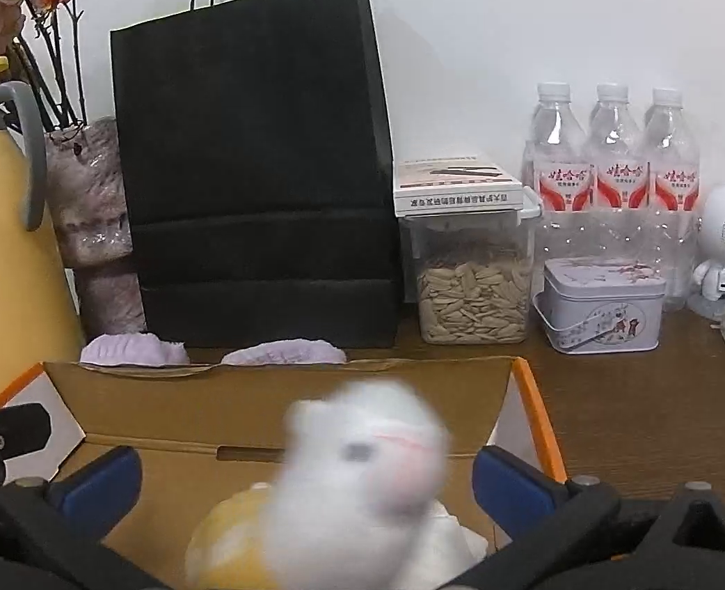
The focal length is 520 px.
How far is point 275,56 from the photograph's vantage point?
39.8 cm

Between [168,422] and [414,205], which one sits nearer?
[168,422]

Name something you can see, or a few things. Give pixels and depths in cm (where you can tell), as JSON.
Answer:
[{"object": "bench", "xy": [694, 450], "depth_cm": 28.3}, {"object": "plush alpaca", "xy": [367, 485]}]

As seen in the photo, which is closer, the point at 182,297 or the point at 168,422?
the point at 168,422

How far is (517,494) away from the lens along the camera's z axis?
0.358 ft

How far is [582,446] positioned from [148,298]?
421 mm

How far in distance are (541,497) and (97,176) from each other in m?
0.494

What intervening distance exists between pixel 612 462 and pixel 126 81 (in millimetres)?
505

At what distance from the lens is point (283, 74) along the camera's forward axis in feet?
1.318

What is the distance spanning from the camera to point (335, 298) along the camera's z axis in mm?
459

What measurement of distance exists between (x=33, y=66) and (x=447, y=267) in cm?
45.5

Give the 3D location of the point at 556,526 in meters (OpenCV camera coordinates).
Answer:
(0.032, 0.036, 0.074)

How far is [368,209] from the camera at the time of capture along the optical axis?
427 mm

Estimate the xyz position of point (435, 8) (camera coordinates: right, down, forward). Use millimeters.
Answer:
(79, -285, 461)

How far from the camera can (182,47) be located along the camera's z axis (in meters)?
0.410

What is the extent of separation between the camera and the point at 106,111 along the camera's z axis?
54.5cm

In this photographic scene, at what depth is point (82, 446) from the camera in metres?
0.334

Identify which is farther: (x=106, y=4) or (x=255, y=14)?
(x=106, y=4)
